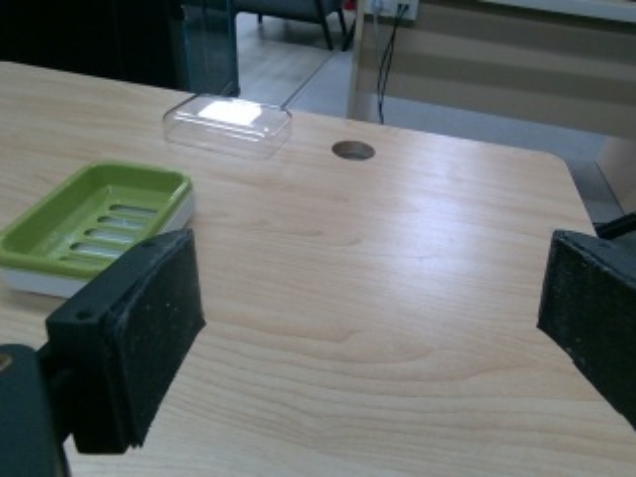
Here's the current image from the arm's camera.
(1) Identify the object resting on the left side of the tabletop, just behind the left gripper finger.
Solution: It is a green soap dish with a slotted bottom and a white base.
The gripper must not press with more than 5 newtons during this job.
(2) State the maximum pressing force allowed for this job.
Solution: 5 newtons
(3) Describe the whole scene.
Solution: A light wood-grain tabletop fills most of the view, with a green and white soap dish on the left and a clear plastic lid-like piece further back. Two dark gripper fingers reach in from the left and right edges. Behind the table are a grey floor, part of a chair and some cables hanging by a panel.
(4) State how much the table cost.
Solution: I can't tell the table's price from a photo.
(5) Could you tell me how far apart the green soap dish at (x=96, y=225) and pixel (x=432, y=259) really are?
Solution: 0.267 meters.
